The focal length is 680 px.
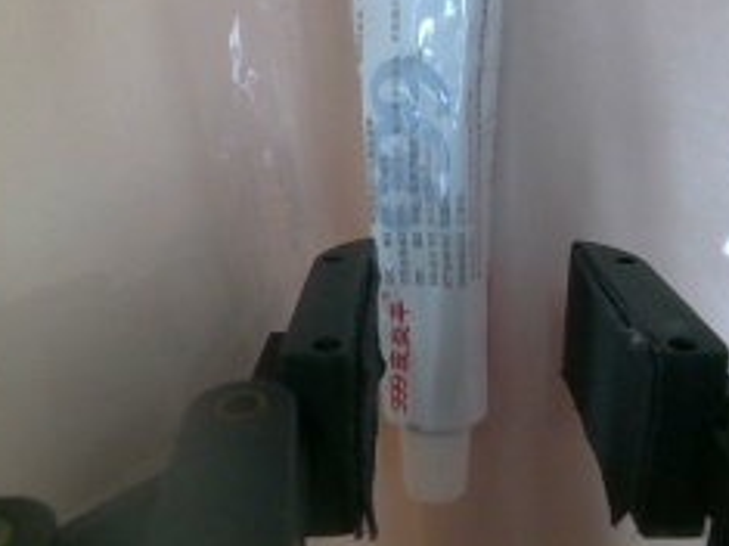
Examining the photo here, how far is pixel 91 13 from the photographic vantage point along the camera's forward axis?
156 mm

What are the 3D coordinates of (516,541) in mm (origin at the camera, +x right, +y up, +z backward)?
(35, -62, -155)

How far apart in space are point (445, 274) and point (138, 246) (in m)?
0.093

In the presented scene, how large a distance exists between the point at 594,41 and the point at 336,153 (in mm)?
55

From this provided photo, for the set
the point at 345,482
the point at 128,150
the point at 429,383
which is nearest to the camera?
the point at 345,482

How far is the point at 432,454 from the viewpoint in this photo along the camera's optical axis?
120mm

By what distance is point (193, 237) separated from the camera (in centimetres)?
16.1

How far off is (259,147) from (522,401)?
3.13 inches

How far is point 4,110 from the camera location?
17.2 cm

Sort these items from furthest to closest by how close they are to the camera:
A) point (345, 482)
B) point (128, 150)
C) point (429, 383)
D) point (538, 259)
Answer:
1. point (128, 150)
2. point (538, 259)
3. point (429, 383)
4. point (345, 482)

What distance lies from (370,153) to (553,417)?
74mm

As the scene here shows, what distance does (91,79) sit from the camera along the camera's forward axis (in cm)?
16.0

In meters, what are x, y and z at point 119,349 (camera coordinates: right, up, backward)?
(-0.063, -0.020, -0.180)

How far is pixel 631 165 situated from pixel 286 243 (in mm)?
75

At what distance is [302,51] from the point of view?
5.46 inches

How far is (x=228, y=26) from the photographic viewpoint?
0.472ft

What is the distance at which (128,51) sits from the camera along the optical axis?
0.155 meters

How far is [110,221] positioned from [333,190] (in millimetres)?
61

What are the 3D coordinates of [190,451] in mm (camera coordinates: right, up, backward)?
(-17, -17, -67)

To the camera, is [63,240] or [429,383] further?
[63,240]

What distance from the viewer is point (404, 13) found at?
9.6 cm

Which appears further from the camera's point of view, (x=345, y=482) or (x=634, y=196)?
(x=634, y=196)

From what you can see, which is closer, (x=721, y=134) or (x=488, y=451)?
(x=721, y=134)
